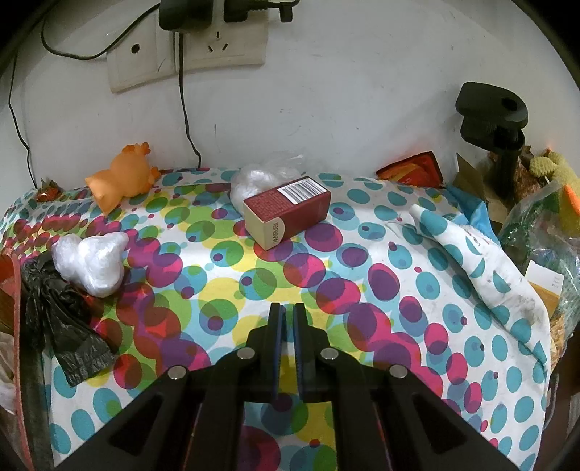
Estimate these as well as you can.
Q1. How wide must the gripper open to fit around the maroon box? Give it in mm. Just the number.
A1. 37

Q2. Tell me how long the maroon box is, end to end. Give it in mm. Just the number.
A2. 67

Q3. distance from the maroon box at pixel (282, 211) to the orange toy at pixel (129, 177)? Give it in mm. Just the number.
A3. 164

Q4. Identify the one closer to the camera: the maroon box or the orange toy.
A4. maroon box

